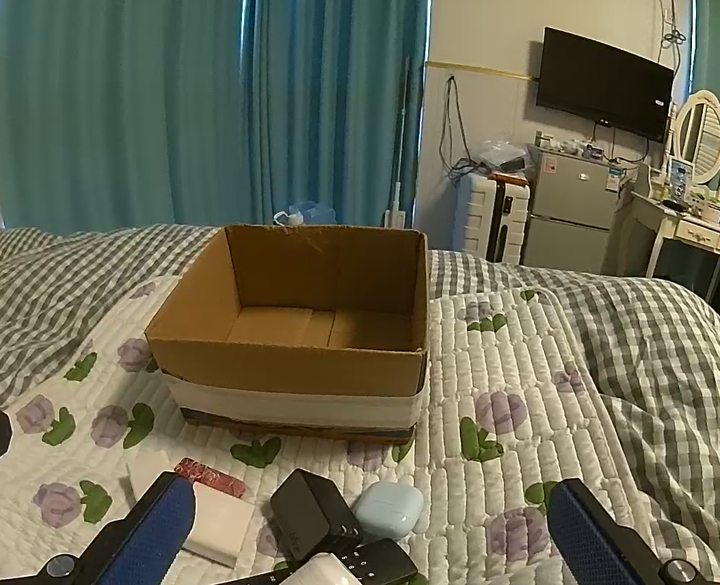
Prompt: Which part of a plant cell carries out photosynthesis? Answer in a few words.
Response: The chloroplast

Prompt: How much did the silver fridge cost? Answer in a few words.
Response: Can't tell from the photo.

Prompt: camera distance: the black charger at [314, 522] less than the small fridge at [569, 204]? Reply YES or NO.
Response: YES.

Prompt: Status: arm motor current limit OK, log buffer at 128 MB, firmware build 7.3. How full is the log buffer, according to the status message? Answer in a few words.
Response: 128 MB

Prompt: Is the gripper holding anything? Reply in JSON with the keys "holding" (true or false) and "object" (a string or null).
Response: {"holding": false, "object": null}

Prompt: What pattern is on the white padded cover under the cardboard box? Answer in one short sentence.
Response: It has purple flowers with green leaves.

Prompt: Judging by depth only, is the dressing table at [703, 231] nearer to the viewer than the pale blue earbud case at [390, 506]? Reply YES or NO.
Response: NO.

